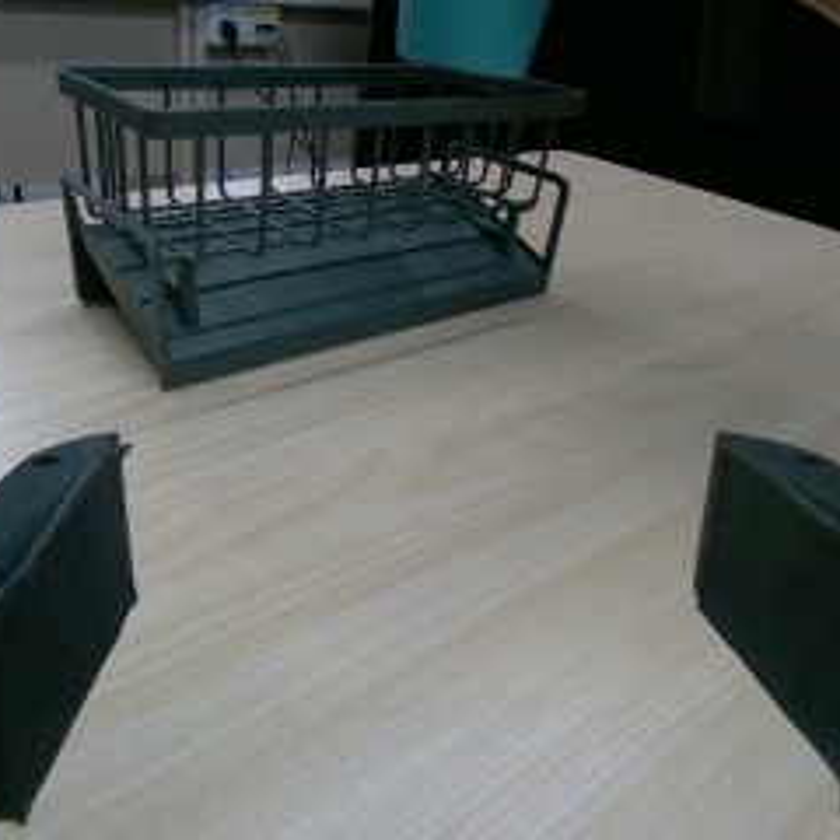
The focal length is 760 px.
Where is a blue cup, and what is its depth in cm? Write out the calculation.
Position in the image: (474, 36)
Endpoints: (397, 38), (537, 38)
Apparent size = 537 − 397 = 140 px
Real size ≈ 6.2 cm
Distance from the camera = focal length × real size ÷ apparent size = 760 × 6.2 ÷ 140 = 33.7 cm
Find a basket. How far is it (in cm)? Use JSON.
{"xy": [295, 208], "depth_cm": 40.5}
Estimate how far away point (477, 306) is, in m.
0.39
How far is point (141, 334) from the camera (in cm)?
31.3
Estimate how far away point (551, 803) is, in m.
0.17
